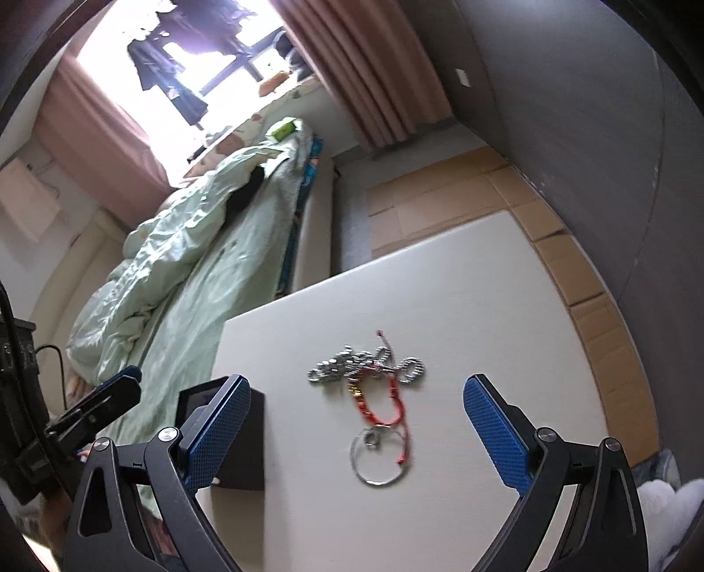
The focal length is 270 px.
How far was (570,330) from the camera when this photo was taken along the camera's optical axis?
160 millimetres

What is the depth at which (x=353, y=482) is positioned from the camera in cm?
18.7

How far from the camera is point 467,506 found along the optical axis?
136 mm

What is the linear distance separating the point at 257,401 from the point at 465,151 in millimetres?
1359

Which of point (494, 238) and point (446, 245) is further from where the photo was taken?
point (446, 245)

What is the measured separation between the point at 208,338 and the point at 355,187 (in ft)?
3.946

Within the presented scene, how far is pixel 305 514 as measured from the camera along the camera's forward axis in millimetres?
184

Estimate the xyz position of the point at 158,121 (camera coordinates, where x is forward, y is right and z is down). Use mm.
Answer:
(1433, -1660, -1526)

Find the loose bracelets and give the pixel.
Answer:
(374, 392)

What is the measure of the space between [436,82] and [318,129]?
0.768 m

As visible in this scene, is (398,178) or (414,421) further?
(398,178)

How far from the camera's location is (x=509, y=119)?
681 millimetres

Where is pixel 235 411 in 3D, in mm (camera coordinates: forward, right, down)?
(92, -46, 42)

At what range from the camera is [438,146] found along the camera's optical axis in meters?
1.242

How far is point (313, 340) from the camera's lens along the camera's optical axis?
296mm

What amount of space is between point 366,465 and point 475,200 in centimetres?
98.1

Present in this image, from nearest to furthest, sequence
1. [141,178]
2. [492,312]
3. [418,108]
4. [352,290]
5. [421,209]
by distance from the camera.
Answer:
1. [492,312]
2. [352,290]
3. [421,209]
4. [418,108]
5. [141,178]

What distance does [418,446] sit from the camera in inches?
7.14
